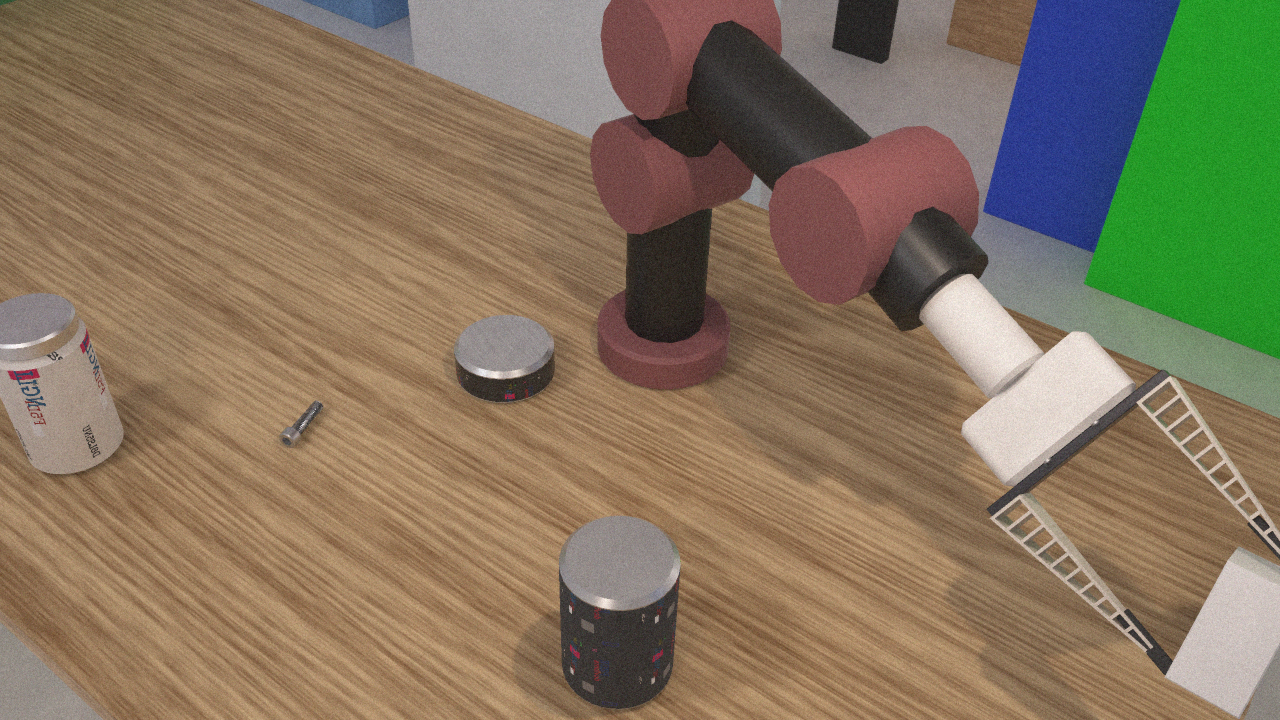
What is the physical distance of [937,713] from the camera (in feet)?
2.400

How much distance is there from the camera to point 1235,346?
2.228 metres

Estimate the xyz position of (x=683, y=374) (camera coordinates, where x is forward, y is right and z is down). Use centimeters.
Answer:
(95.7, 3.7, 1.2)

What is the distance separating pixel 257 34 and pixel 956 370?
1.035 m

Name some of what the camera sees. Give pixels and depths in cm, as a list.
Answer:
- can (618, 610): 65.8 cm
- box (1232, 635): 56.1 cm

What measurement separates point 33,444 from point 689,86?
556mm

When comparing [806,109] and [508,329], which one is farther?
[508,329]

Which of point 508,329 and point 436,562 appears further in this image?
point 508,329

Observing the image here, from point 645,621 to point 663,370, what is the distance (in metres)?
0.317

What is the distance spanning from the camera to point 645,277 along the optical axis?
36.48 inches

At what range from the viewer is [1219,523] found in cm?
86.7

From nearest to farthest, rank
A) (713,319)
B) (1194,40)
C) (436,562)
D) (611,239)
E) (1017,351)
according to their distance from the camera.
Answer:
(1017,351), (436,562), (713,319), (611,239), (1194,40)

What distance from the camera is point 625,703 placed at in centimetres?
71.9

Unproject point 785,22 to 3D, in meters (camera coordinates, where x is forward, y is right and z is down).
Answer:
(3.386, 0.437, -1.014)

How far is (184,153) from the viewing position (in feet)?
4.120

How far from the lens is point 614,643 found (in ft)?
2.225

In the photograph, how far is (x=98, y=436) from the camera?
2.839 ft

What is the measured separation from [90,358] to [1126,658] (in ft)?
2.534
